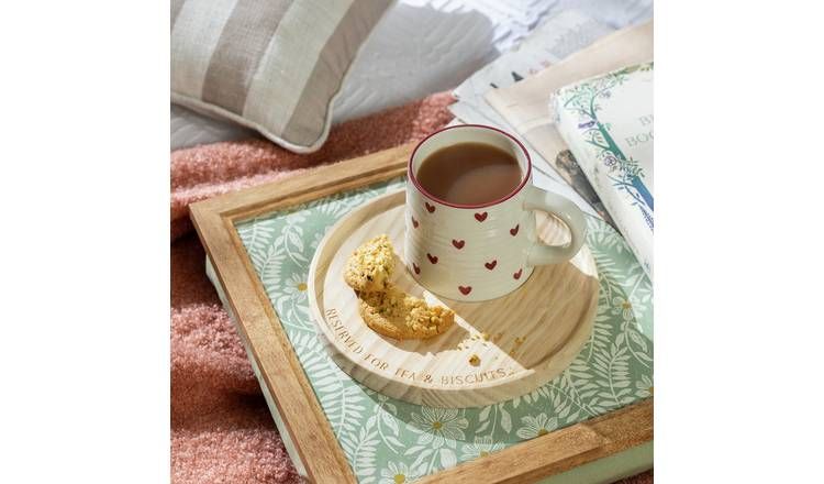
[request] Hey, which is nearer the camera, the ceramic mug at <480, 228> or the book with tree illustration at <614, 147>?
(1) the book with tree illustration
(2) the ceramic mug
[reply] (2) the ceramic mug
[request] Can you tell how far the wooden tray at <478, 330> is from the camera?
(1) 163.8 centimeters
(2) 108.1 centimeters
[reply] (2) 108.1 centimeters
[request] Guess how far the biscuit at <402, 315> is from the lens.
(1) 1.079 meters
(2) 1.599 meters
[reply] (1) 1.079 meters
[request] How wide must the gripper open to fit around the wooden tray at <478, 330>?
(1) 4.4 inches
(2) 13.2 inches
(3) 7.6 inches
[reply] (3) 7.6 inches
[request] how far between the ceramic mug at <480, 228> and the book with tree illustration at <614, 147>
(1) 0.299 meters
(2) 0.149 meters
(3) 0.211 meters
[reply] (3) 0.211 meters
